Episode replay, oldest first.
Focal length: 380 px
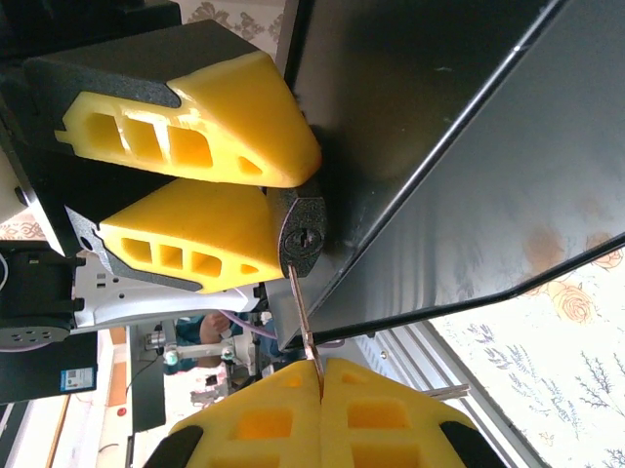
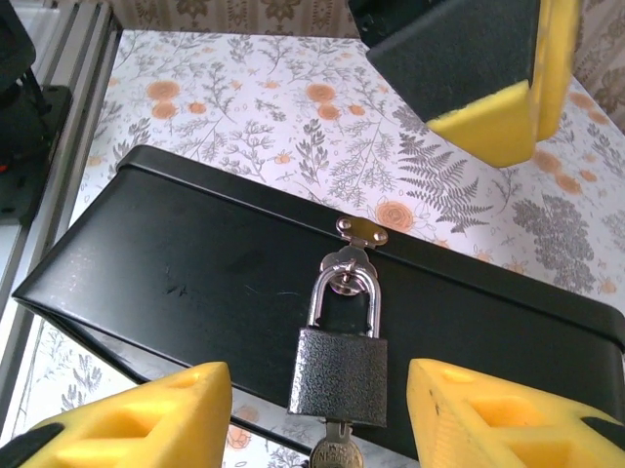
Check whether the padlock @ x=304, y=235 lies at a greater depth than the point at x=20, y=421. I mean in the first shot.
No
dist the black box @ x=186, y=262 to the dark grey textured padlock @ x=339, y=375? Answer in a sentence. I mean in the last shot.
The distance from the black box @ x=186, y=262 to the dark grey textured padlock @ x=339, y=375 is 7.4 cm.
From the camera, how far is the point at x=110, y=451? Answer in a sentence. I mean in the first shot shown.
The distance from the camera to the point at x=110, y=451 is 455.1 cm.
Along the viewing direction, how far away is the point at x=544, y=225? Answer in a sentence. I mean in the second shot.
The point at x=544, y=225 is at a depth of 42.5 cm.
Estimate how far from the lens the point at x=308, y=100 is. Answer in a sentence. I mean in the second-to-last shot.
The camera's distance to the point at x=308, y=100 comes out to 11.9 cm.
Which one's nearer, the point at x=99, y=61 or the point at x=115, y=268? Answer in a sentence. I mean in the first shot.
The point at x=99, y=61 and the point at x=115, y=268 differ in depth, and the closer of them is the point at x=99, y=61.
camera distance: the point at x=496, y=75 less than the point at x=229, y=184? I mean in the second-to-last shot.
Yes
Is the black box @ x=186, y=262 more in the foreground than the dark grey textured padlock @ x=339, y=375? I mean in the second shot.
No
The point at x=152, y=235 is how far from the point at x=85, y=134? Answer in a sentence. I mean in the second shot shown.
distance from the point at x=85, y=134 to the point at x=152, y=235 is roughly 35.1 cm
